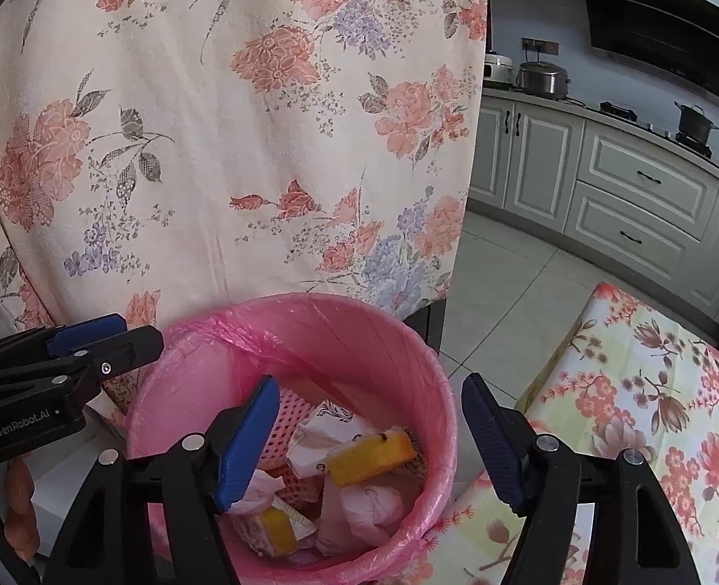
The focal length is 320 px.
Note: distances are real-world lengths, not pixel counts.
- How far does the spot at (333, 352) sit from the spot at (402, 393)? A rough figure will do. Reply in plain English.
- The distance from the spot at (402, 393) to the spot at (333, 352) is 3 inches.
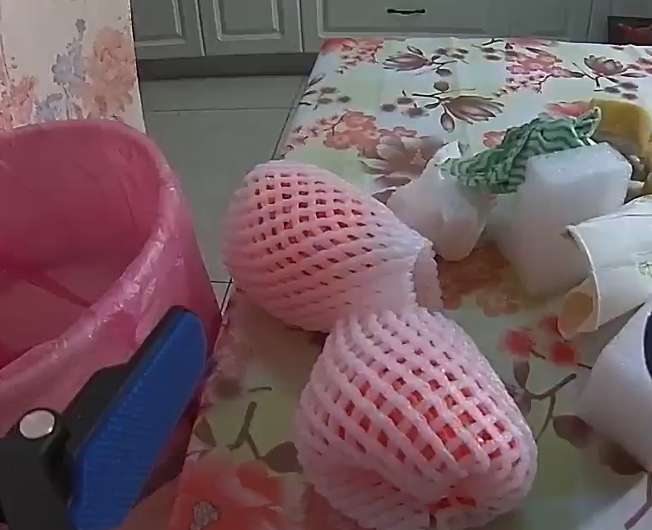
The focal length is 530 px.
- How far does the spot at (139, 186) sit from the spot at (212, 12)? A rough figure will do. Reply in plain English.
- The distance from the spot at (212, 12) to the spot at (139, 186) is 66 inches.
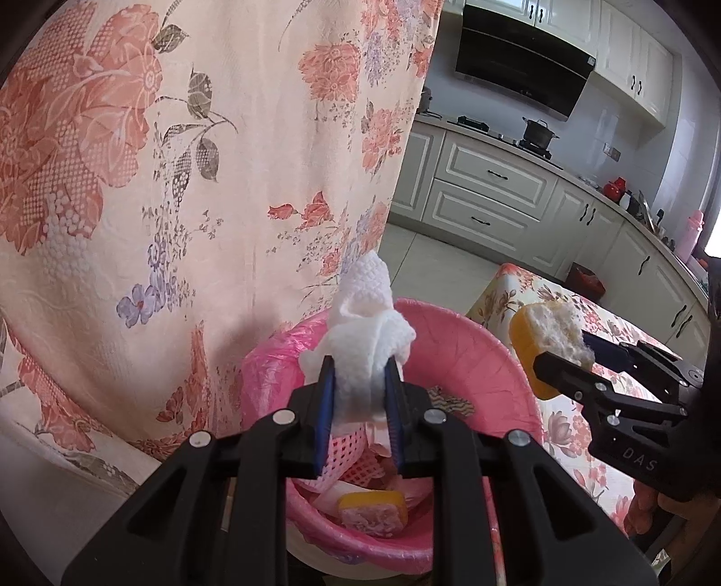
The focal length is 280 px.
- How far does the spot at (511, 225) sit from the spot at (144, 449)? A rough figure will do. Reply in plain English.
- The distance from the spot at (144, 449) to the spot at (511, 225) is 74 inches.
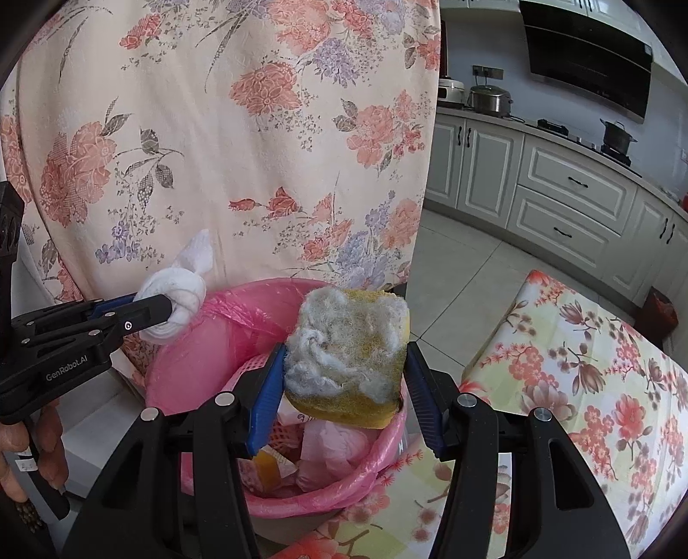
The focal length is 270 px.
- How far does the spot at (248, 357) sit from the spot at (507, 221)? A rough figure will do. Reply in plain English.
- The distance from the spot at (507, 221) to the spot at (248, 357) is 66 inches.
